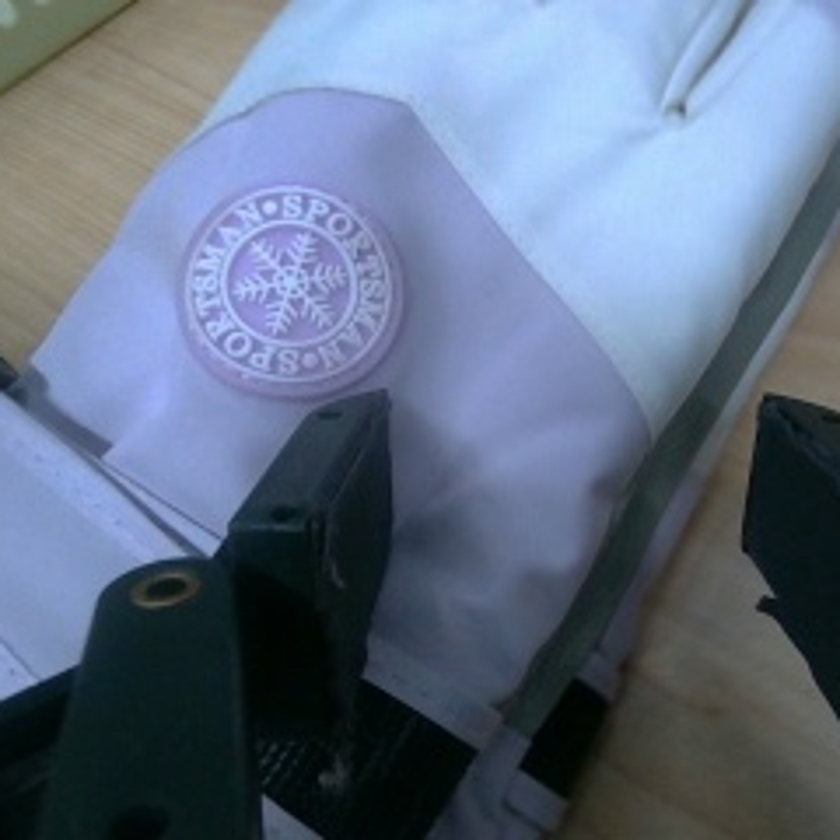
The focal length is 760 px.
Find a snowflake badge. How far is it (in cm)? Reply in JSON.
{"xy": [271, 341], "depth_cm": 9.4}
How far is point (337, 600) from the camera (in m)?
0.071
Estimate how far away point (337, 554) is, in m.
0.071
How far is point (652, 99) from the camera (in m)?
0.112
